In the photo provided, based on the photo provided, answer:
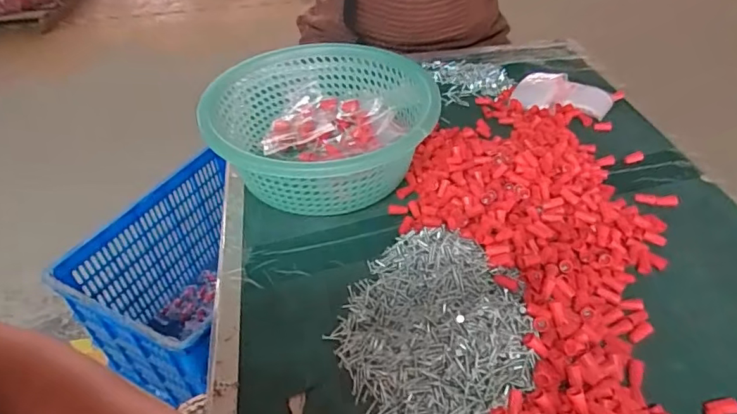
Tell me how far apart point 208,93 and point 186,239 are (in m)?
1.029

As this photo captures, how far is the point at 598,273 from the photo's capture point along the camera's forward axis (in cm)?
49.3

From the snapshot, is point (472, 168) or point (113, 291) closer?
point (472, 168)

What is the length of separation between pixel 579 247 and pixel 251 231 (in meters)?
0.357

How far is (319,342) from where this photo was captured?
45.9 centimetres

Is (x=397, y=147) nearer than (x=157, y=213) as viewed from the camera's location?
Yes

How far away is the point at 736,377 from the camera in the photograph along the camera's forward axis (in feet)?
1.384

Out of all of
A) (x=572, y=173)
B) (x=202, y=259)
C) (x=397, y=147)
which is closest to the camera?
(x=397, y=147)

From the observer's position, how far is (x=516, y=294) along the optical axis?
1.540 ft

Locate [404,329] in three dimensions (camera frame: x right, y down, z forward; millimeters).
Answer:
(33, 112, 457)

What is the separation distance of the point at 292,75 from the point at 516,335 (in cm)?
47.2

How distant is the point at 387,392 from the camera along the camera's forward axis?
0.412m

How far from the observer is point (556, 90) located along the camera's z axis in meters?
0.737

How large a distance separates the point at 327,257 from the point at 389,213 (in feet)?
0.318

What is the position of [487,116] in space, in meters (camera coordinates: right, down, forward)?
(0.174, -0.132, 0.731)

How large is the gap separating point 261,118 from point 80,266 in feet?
2.587

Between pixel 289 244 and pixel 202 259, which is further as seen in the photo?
pixel 202 259

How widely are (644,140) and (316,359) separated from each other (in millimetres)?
559

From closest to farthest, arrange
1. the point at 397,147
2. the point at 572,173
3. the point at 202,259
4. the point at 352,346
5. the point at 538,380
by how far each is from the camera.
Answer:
the point at 538,380, the point at 352,346, the point at 397,147, the point at 572,173, the point at 202,259

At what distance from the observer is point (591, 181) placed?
58.4cm

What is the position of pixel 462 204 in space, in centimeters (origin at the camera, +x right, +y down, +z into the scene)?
(10.3, -0.3, 54.9)

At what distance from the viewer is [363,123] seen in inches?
25.96

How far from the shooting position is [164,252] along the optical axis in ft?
4.808
